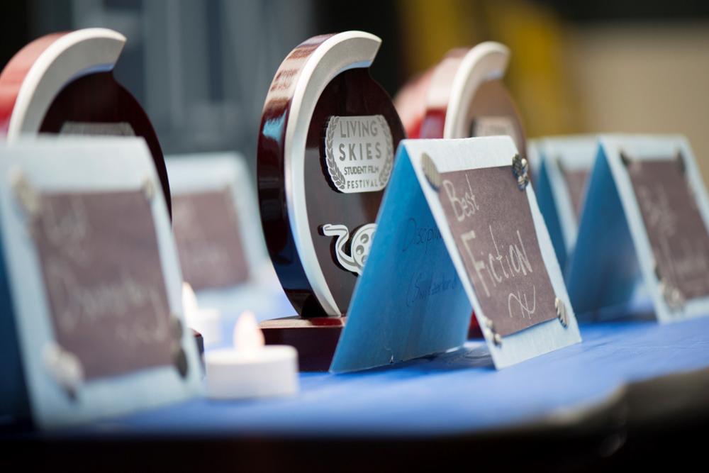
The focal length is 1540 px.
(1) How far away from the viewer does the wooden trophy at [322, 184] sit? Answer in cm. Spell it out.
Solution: Seventy-eight centimetres.
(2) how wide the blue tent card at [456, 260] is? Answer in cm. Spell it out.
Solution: Eleven centimetres.
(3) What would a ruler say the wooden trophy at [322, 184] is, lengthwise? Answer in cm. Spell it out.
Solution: Seventeen centimetres.
